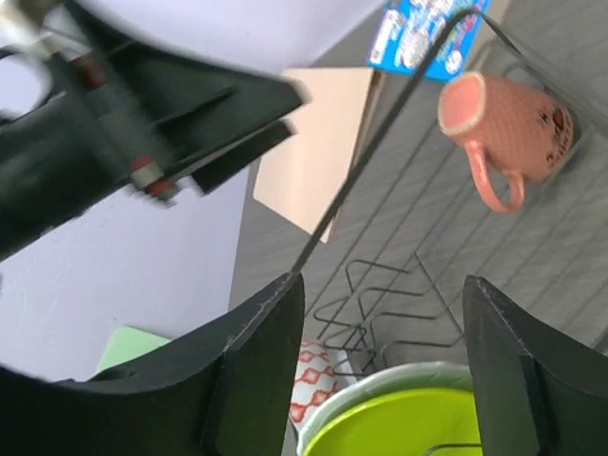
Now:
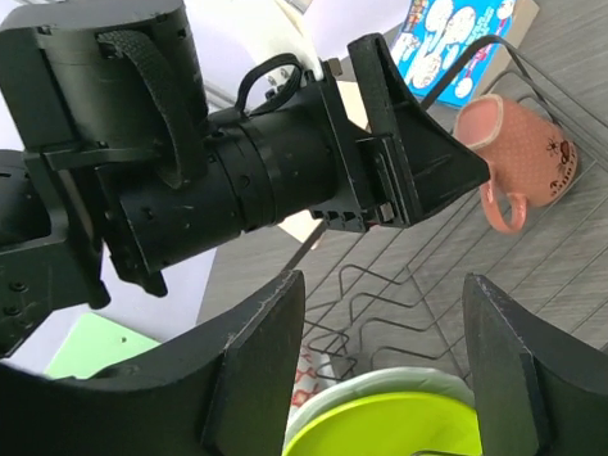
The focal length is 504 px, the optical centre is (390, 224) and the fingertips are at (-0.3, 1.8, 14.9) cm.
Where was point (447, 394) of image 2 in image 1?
[458, 387]
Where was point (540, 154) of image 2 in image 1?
[531, 128]
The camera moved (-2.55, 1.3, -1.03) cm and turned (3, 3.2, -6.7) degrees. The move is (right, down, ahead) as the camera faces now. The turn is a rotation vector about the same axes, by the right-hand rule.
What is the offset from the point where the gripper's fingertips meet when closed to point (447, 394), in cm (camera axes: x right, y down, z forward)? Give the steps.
Match in image 1: (458, 387)
Lens distortion: small
With the camera's turn undone = (458, 387) rotated by (-3, -3.2, 6.7) degrees = (409, 421)
Parallax in x = 409 − 447 = -38 px
Pixels from centre = 409 − 390 = 19 px
Depth = (focal length × move right − pixels from centre × move ahead) / parallax = (504 × (-2.55) − 19 × (-1.03)) / (-38) = (-1285.2 − (-19.57)) / (-38) = -1265.63 / (-38) = 33.3 cm
Right of the camera = (x − centre x) × depth / focal length = (447 − 390) × 33.3 / 504 = 3.8 cm
Down from the camera = (y − centre y) × depth / focal length = (394 − 224) × 33.3 / 504 = 11.2 cm
From the fingertips = (right, down, depth) − fingertips = (3.8, 11.2, 33.3) − (-0.3, 1.8, 14.9) = (4.1, 9.4, 18.4) cm
Between the fingers? no
